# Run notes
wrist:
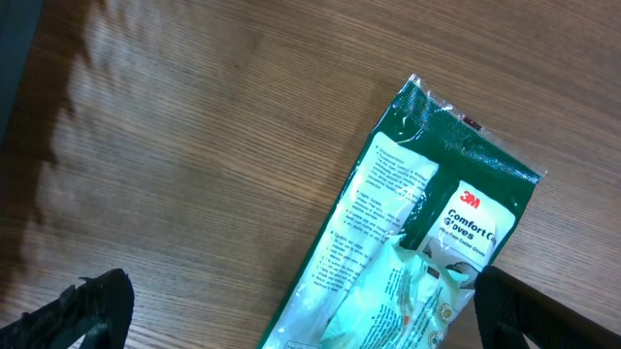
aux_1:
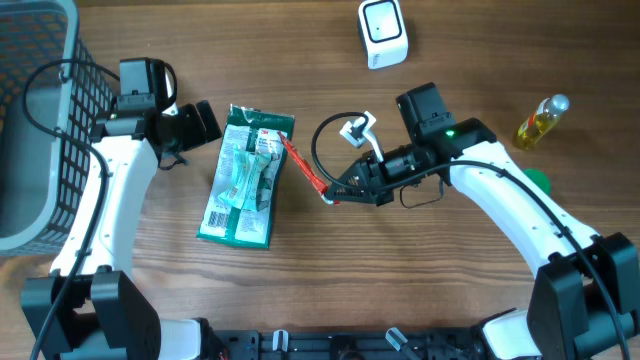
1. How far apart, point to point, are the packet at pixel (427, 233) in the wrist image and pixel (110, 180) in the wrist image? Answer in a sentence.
Taking depth into account, the packet at pixel (427, 233) in the wrist image and pixel (110, 180) in the wrist image are 22.7 centimetres apart.
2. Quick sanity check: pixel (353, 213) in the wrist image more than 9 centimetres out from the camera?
Yep
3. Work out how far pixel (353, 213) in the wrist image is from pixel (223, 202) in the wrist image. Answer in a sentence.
Taking depth into account, pixel (353, 213) in the wrist image and pixel (223, 202) in the wrist image are 9.2 centimetres apart.
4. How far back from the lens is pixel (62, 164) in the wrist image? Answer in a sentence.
Along the camera's viewing axis, pixel (62, 164) in the wrist image is 21.0 centimetres out.
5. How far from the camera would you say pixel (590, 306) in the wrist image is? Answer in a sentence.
The distance from the camera to pixel (590, 306) in the wrist image is 26.6 centimetres.
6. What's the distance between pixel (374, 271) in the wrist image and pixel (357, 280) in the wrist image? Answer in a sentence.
In the real scene, pixel (374, 271) in the wrist image and pixel (357, 280) in the wrist image are separated by 1.6 centimetres, point to point.
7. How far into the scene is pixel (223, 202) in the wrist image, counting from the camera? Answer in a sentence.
The camera sees pixel (223, 202) in the wrist image at a depth of 22.4 centimetres.
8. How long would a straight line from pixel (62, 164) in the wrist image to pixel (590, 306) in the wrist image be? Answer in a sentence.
As the crow flies, pixel (62, 164) in the wrist image to pixel (590, 306) in the wrist image is 42.7 centimetres.
